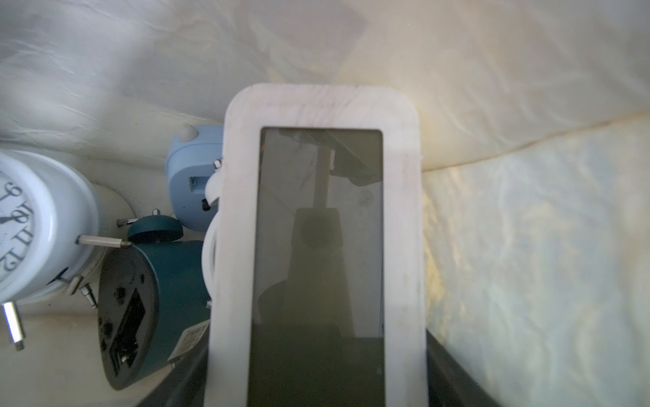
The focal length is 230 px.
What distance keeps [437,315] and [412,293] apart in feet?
0.09

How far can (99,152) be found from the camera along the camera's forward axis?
0.19 meters

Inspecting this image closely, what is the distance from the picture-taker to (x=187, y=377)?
0.07m

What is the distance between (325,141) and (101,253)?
0.18 metres

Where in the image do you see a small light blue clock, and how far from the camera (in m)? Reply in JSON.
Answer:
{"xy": [191, 176], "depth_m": 0.159}

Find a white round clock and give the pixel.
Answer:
(31, 225)

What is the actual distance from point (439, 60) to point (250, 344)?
10.1 centimetres

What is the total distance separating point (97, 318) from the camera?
172mm

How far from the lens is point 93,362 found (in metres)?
0.16

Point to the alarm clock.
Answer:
(320, 225)

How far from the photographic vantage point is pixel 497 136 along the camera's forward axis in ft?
0.23

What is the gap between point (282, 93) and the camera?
0.251 ft

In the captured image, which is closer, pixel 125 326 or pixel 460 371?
pixel 460 371

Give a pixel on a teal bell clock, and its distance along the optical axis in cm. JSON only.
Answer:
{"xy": [151, 299], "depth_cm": 13.4}

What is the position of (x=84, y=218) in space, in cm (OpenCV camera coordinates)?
(-14.1, 1.1, 13.7)

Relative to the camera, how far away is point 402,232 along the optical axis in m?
0.07

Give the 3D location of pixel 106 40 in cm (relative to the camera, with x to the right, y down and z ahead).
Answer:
(-11.2, -7.9, 12.0)

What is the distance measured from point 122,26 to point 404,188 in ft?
0.51

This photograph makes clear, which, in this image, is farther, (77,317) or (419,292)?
(77,317)

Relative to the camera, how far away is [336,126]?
76mm

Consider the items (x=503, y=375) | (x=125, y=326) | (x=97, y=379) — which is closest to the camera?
(x=503, y=375)
